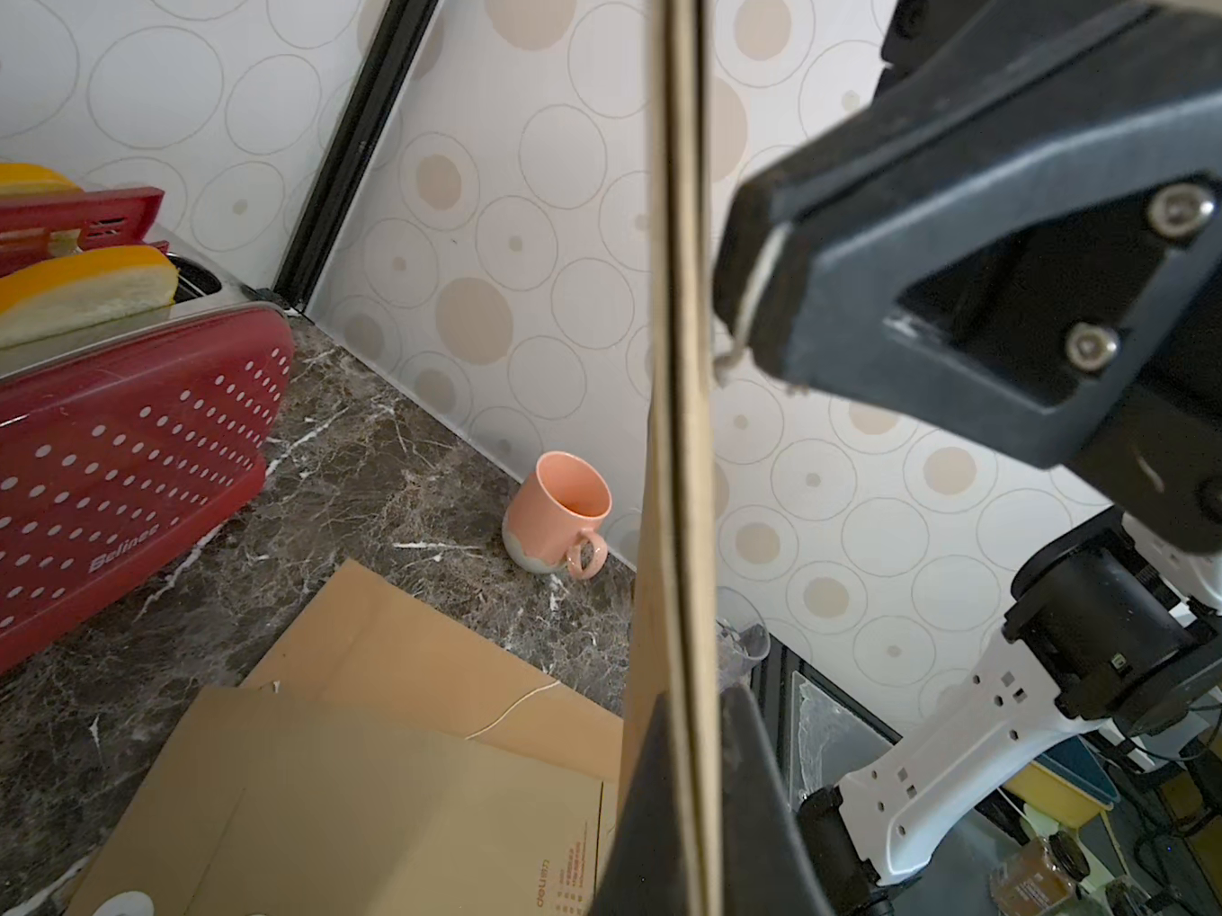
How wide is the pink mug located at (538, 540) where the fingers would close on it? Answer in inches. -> approx. 4.1 inches
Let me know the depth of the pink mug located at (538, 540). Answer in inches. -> approx. 24.1 inches
